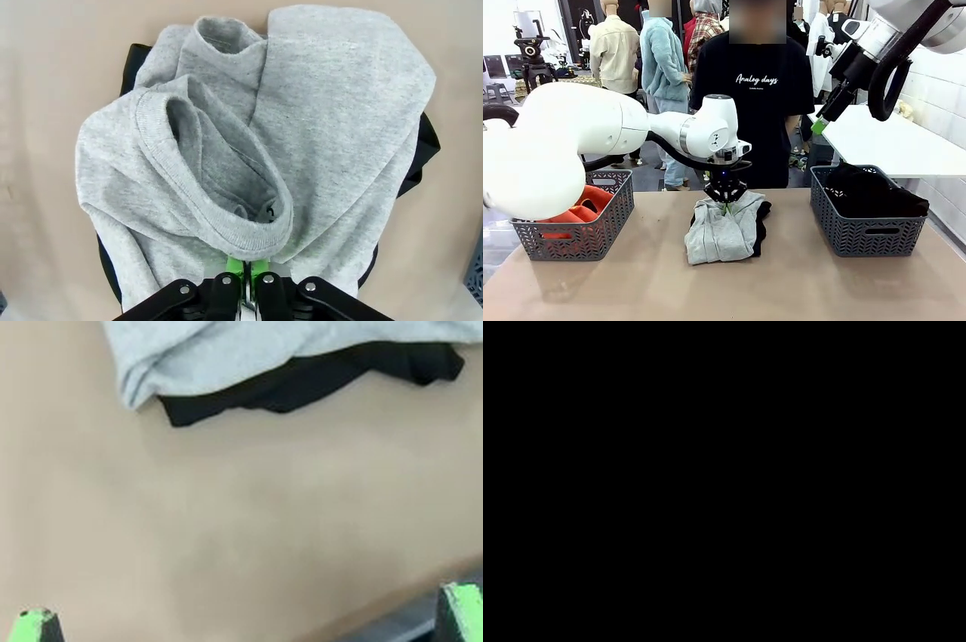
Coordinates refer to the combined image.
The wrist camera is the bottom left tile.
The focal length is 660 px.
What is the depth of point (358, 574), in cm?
49.8
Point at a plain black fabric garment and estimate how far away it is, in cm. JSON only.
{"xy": [300, 381], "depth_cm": 49.3}
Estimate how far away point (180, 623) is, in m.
0.487
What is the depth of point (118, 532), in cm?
49.3
